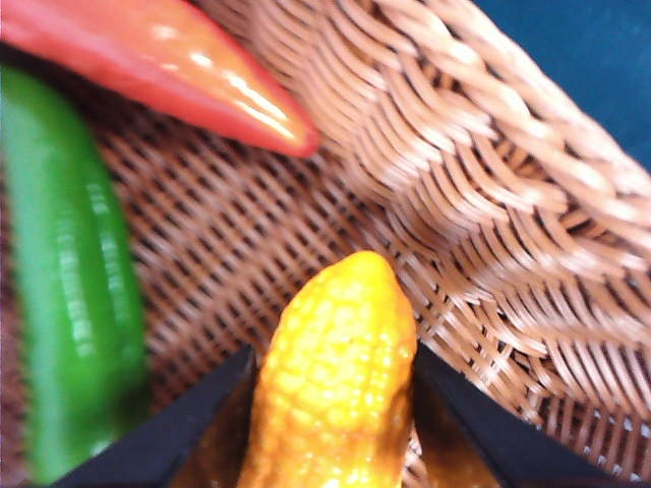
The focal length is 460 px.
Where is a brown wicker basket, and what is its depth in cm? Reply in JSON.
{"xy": [458, 167], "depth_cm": 11.1}
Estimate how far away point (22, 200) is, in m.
0.123
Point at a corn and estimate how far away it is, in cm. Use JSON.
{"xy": [331, 416], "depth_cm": 8.8}
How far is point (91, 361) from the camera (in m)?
0.125
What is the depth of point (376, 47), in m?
0.102
